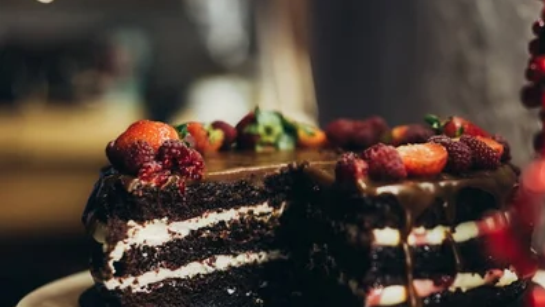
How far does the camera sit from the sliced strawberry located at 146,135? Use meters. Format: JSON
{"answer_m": 0.796}
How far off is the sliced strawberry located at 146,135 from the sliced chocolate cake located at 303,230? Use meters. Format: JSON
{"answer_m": 0.104}
